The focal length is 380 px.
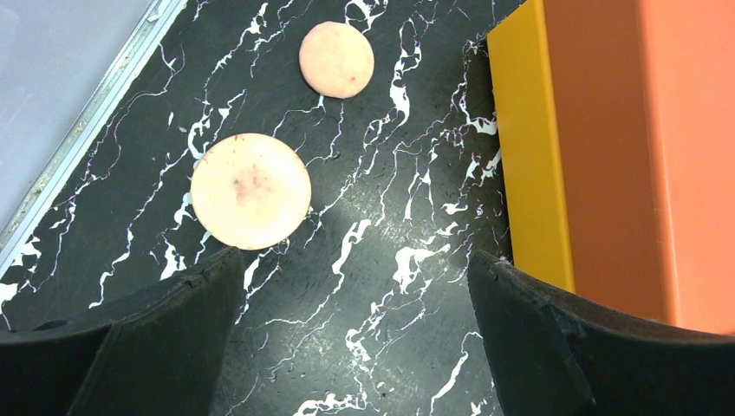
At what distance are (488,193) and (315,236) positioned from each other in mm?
155

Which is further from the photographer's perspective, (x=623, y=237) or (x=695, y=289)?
(x=623, y=237)

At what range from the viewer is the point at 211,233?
0.913 ft

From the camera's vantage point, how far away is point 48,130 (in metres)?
0.270

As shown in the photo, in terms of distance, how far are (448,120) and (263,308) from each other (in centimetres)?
21.9

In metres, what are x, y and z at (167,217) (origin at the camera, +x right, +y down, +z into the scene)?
(-0.147, 0.005, 0.284)

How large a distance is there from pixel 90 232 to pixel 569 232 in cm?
34.6

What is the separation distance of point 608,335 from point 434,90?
281mm

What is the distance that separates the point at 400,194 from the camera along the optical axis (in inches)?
12.44

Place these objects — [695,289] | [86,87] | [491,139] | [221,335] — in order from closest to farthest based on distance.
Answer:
1. [221,335]
2. [695,289]
3. [86,87]
4. [491,139]

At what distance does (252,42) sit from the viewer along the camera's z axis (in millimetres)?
289

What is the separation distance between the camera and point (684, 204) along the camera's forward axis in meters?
0.188

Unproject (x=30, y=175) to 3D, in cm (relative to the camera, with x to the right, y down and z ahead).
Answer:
(-24.3, -2.7, 27.2)

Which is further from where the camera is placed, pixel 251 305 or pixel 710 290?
pixel 251 305

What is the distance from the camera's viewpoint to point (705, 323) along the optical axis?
193mm

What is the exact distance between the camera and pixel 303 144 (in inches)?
11.81

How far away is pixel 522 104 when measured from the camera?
27.9 centimetres

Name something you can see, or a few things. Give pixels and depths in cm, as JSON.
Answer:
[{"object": "orange box", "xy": [624, 156], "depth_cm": 20.3}]
